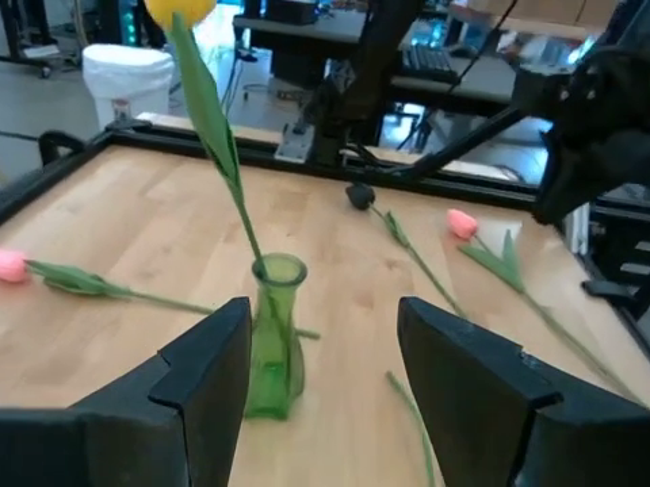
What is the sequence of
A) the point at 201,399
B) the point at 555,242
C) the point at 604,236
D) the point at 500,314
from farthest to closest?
the point at 604,236, the point at 555,242, the point at 500,314, the point at 201,399

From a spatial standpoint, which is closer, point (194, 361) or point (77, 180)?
point (194, 361)

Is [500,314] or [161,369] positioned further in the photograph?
[500,314]

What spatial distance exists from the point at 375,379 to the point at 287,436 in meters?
0.10

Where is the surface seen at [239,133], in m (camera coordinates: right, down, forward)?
(-0.167, -0.212, 0.834)

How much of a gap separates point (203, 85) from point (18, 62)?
4.84 meters

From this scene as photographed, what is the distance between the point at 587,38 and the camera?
2051 mm

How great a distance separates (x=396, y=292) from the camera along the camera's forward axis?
50.3 cm

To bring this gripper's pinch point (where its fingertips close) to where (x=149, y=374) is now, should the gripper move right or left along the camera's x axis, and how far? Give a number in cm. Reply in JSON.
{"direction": "left", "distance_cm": 2.7}

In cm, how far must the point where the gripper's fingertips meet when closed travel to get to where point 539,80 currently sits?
32.6

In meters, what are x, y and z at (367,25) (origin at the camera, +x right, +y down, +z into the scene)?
(0.054, -0.285, 0.580)

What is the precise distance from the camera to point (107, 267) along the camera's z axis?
17.91 inches

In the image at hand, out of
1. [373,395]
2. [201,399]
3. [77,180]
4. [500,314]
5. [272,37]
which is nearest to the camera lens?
[201,399]

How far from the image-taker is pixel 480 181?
767mm

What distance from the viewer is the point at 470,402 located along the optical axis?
75mm

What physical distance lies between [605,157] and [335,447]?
0.29m

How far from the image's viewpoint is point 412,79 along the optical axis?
1.16 m

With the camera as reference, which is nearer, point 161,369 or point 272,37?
point 161,369

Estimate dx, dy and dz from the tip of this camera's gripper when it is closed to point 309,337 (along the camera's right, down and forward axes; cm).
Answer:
(-1.6, 7.0, 31.0)

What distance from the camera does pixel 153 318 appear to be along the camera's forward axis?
0.40 meters

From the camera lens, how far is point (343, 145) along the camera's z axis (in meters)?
0.73

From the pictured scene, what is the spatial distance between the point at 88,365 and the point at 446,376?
35.2cm

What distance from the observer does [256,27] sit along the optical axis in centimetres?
113.5

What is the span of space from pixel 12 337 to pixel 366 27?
540mm

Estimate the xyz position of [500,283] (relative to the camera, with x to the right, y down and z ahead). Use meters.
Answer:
(0.211, 0.049, 0.553)

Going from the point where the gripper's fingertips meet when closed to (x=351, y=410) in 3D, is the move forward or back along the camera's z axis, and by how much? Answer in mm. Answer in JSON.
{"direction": "forward", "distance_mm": 250}

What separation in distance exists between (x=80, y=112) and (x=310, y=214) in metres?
3.36
